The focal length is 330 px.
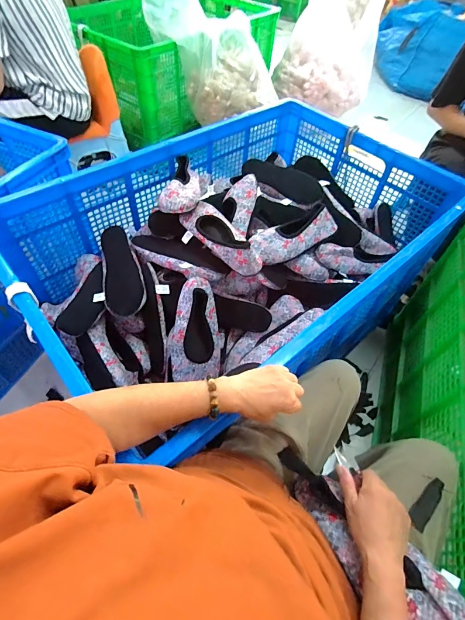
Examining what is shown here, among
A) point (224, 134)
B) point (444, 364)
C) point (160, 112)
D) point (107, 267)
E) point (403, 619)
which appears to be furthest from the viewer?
point (160, 112)

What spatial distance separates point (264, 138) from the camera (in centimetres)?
112.7

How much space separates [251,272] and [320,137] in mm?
707

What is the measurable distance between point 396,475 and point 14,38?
5.164 feet

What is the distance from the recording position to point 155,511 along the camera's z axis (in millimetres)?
224

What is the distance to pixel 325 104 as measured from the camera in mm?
1895

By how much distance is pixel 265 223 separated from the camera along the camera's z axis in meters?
0.91

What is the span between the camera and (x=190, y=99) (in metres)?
1.59

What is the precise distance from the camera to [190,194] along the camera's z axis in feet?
2.61

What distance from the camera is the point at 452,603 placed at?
0.38m

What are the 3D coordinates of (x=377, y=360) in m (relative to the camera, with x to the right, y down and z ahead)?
(0.503, 0.176, 1.155)

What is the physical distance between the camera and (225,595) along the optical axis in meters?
0.21

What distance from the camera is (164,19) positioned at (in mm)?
1471

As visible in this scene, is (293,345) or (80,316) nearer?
(293,345)

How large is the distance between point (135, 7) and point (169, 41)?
2.778 ft

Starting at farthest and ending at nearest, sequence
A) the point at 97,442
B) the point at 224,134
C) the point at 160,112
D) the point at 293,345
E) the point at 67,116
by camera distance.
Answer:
the point at 160,112, the point at 67,116, the point at 224,134, the point at 293,345, the point at 97,442

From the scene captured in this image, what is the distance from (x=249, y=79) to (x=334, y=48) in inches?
25.94

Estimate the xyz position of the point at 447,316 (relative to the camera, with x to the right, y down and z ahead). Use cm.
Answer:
(50.1, 1.6, 77.8)

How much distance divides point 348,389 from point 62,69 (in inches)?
55.79

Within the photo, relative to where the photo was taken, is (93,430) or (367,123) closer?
(93,430)

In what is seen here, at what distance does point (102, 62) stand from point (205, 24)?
1.713ft

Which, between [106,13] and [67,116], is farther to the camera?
[106,13]

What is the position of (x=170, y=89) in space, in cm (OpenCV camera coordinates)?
(-30.2, -107.3, 162.3)
